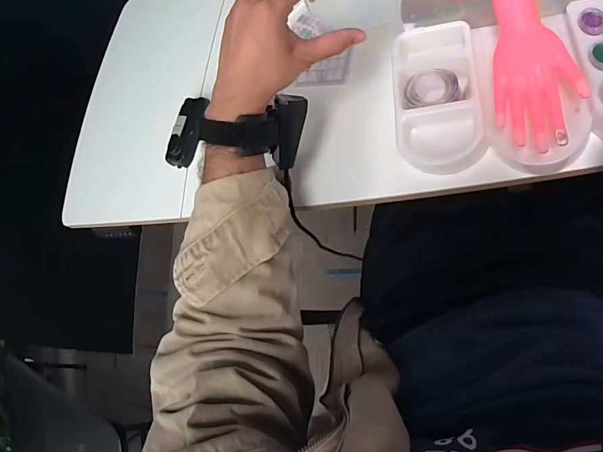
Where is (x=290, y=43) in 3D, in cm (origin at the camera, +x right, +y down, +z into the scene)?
(-1.2, -15.9, 34.2)

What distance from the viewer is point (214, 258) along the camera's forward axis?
0.360m

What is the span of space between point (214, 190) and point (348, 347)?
0.225 m

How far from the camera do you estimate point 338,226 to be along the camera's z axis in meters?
1.302

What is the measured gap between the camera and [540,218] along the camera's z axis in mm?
415

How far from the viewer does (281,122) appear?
1.287 ft

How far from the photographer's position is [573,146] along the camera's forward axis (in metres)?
0.328

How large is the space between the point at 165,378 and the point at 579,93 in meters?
0.459

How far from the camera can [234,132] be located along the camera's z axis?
0.355m

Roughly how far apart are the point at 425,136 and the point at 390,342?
223 millimetres

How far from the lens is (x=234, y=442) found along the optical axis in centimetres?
24.6

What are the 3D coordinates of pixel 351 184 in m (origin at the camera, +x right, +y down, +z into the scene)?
(0.055, -0.046, 0.457)

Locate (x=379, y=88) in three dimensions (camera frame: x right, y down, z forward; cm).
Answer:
(9.1, -16.2, 46.8)

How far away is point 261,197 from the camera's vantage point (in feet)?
1.230

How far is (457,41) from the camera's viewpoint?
0.379m

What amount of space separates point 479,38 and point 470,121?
99 mm
